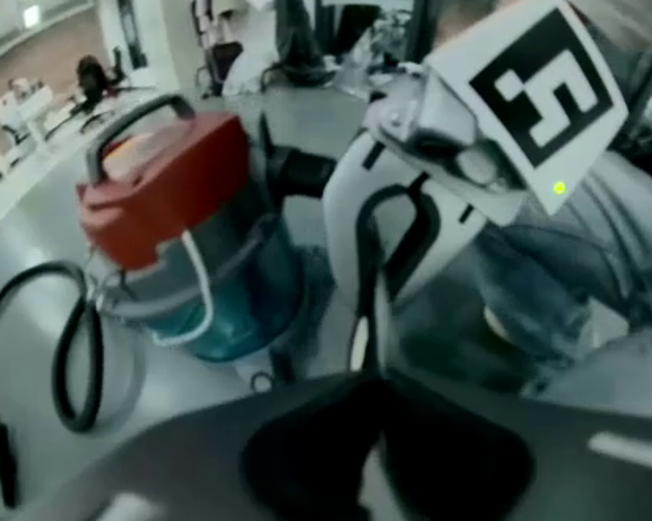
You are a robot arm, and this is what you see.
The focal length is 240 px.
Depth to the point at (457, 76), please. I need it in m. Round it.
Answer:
0.07 m.
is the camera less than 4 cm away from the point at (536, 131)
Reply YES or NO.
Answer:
NO.
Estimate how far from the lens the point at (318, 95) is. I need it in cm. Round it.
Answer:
144 cm.
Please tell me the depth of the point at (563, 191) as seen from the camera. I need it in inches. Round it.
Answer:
3 in.
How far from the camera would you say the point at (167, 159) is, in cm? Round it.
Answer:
19 cm.
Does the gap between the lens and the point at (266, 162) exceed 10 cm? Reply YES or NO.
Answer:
YES.
